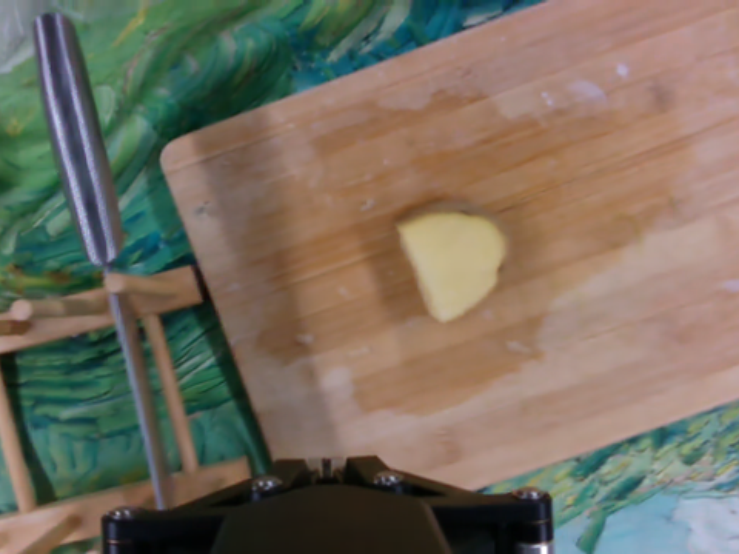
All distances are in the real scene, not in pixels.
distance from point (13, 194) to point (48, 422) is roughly 13 centimetres
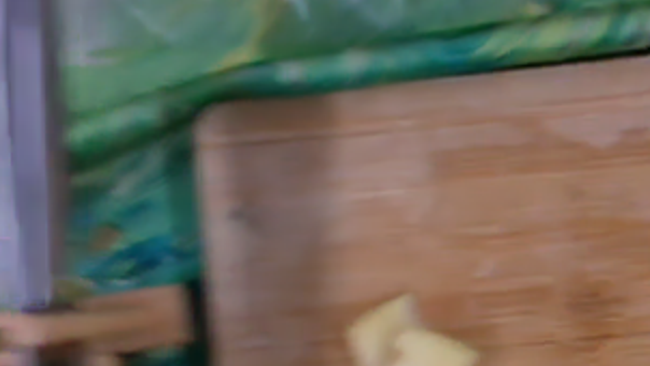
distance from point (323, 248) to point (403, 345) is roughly 4 centimetres
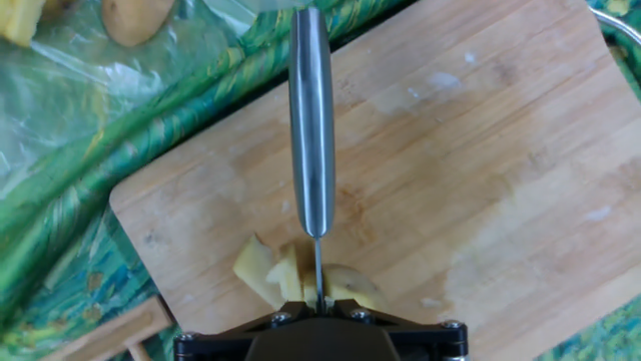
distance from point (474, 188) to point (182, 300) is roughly 20 centimetres
